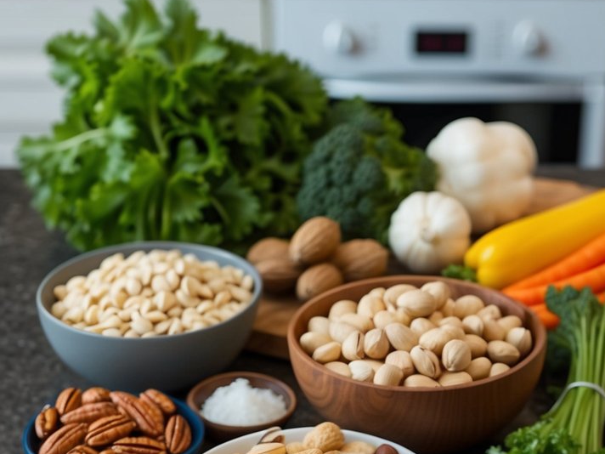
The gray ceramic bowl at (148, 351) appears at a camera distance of 131 cm.
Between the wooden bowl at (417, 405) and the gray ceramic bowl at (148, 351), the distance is 23 cm.
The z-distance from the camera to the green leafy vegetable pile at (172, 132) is 150 cm.
